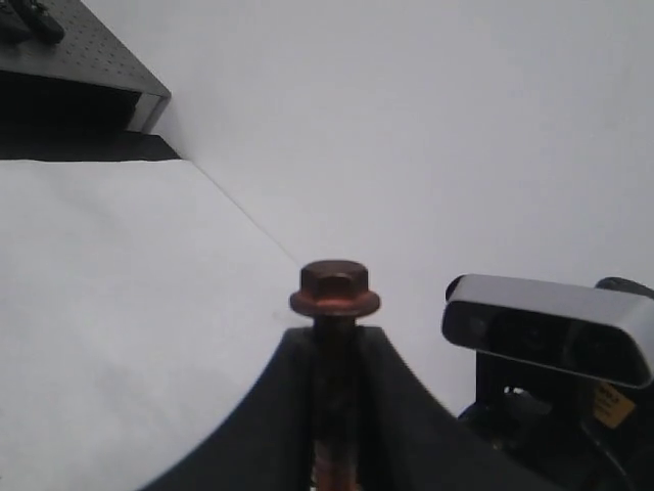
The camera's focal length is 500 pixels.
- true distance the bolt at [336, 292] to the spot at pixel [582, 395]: 14.4 centimeters
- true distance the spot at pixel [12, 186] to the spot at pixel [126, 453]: 29.1 centimeters
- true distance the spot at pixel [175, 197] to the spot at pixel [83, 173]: 12.0 centimeters
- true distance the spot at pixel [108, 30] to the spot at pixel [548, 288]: 84.3 centimeters
